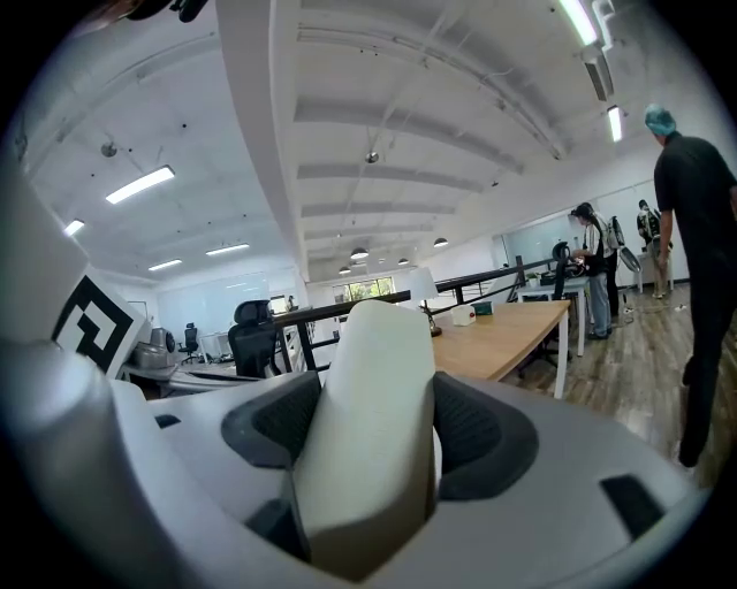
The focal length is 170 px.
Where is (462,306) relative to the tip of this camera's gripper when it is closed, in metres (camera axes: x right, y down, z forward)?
(0.572, 0.047, 0.904)

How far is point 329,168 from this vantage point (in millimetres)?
3254

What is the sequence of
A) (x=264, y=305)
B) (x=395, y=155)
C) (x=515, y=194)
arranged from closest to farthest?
1. (x=264, y=305)
2. (x=395, y=155)
3. (x=515, y=194)

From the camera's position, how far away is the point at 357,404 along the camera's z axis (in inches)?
2.95

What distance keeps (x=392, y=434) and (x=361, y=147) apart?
390.4cm

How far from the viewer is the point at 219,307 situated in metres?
4.49

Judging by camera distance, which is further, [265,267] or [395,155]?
[265,267]

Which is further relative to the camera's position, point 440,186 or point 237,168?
point 440,186

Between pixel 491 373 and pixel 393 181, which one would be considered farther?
pixel 393 181

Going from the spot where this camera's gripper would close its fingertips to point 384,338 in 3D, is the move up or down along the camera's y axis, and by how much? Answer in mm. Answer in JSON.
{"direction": "up", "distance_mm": 24}

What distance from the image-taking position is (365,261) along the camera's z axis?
24.849ft

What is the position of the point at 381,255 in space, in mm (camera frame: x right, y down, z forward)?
(450, -1547, 7643)

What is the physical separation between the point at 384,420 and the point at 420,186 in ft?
17.75

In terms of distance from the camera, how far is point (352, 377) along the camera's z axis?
0.277ft

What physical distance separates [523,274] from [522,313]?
1.75 m

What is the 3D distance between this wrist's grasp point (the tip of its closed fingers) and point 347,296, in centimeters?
737.4

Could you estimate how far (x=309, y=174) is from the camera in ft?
10.38

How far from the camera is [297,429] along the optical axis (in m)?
0.07

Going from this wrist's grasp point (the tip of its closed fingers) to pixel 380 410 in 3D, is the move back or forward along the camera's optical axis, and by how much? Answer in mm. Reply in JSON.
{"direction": "back", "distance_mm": 32}

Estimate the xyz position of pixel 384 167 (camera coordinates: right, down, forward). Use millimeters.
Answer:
(290, -2894, 3580)

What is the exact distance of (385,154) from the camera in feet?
9.88

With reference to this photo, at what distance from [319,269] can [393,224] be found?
3.56 m

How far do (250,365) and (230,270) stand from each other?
5519 millimetres

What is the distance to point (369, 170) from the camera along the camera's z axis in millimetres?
3530

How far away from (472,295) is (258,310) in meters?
5.75

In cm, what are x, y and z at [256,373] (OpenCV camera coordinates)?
(-91.5, 65.8, 115.8)

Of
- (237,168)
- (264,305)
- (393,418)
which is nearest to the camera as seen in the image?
(393,418)
